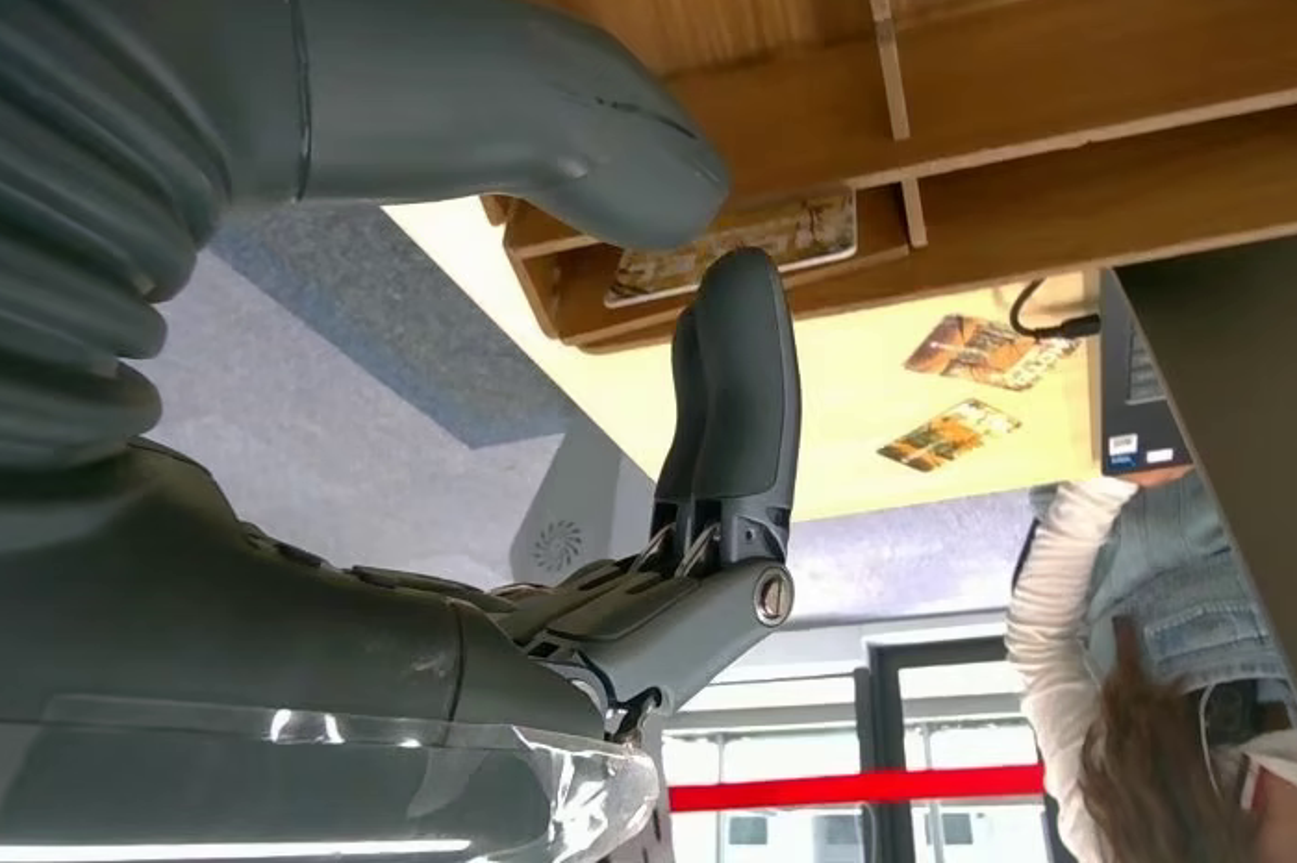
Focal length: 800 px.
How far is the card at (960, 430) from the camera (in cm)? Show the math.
Real span ≈ 7.8 cm
Endpoints: (898, 461), (999, 411)
Apparent span = √((999 − 898)² + (461 − 411)²) = 113 px
Depth = focal length × real span / apparent span = 800 × 7.8 / 113 = 55.2 cm
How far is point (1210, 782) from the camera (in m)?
0.65
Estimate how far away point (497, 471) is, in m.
2.35
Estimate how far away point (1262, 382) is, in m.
0.25
